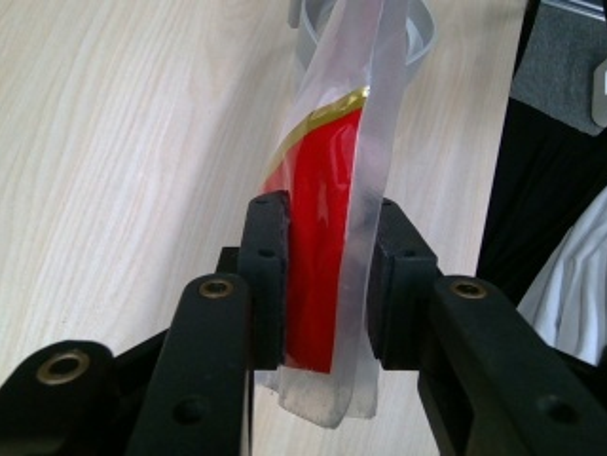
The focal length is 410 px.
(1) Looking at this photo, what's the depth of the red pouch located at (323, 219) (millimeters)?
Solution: 95 mm
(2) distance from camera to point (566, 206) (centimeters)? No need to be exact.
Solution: 42 cm
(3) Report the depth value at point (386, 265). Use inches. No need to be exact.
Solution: 3 in
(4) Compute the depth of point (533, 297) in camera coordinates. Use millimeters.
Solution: 384 mm
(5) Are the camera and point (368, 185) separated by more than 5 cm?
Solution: Yes
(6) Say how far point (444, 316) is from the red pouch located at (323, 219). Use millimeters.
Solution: 35 mm
